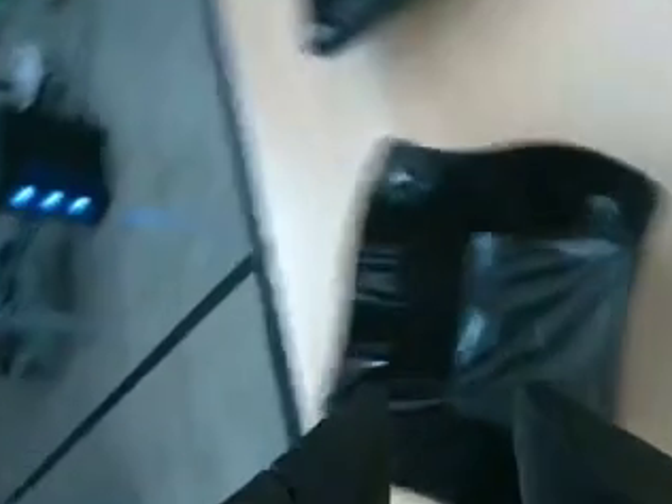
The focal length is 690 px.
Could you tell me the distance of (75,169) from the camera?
10.902 feet

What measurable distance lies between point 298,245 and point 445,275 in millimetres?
137

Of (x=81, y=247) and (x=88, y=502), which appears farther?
(x=81, y=247)

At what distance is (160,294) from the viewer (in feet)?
8.817

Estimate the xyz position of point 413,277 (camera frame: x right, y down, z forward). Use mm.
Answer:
(18, 6, 160)

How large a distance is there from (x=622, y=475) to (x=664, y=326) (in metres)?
0.097

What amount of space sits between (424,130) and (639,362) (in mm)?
110

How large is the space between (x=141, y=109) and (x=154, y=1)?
47.1 centimetres

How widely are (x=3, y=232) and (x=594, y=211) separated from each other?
12.777 feet

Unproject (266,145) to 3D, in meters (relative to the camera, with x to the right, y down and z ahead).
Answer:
(-0.031, -0.048, 0.320)

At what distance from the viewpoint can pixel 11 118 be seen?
3.339m

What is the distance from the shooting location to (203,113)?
2.583 meters

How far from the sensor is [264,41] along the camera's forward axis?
1.095 ft

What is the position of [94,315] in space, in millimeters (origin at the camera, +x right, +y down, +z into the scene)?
(-1100, 298, 3244)

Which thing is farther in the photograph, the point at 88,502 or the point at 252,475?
the point at 88,502

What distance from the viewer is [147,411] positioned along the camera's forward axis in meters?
2.649

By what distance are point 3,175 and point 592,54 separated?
338.3cm

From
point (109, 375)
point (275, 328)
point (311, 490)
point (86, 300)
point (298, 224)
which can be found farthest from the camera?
point (86, 300)

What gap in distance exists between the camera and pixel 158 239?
109.04 inches

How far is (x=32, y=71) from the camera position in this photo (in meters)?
4.062

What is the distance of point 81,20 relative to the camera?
389.4cm

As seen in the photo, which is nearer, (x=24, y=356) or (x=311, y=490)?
(x=311, y=490)

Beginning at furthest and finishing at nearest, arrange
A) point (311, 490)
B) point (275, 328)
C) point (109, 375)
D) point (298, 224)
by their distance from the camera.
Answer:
1. point (109, 375)
2. point (275, 328)
3. point (298, 224)
4. point (311, 490)
